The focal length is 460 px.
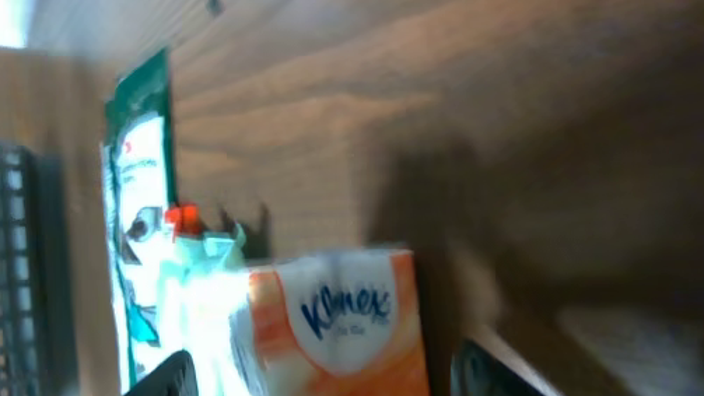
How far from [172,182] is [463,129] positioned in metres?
0.187

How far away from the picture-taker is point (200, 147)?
223 millimetres

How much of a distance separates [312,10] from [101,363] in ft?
1.418

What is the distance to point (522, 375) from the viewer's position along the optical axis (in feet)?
0.334

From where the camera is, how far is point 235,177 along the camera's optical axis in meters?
0.196

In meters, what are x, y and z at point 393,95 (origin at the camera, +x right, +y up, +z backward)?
(0.011, 0.028, -0.127)

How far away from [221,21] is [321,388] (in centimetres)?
16.7

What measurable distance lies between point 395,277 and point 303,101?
0.075 m

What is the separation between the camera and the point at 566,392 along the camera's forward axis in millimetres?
95

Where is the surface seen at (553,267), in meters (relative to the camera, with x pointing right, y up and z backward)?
(0.041, -0.014, -0.096)

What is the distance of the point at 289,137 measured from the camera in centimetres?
16.5

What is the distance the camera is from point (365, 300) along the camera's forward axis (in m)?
0.105

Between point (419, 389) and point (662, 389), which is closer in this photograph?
point (662, 389)

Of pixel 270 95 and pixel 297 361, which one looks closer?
pixel 297 361

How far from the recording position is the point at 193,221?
0.230 metres

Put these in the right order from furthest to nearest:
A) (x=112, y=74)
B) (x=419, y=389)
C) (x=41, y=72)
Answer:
(x=41, y=72)
(x=112, y=74)
(x=419, y=389)

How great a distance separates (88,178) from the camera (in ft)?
1.380

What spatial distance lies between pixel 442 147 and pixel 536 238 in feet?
0.103

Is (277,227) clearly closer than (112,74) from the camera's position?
Yes

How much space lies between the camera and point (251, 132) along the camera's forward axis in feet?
0.607

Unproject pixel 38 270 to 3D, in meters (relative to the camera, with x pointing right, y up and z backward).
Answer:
(-0.376, -0.087, -0.508)

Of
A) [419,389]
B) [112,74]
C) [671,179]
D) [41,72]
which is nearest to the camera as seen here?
[671,179]

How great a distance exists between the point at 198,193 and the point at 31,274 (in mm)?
417
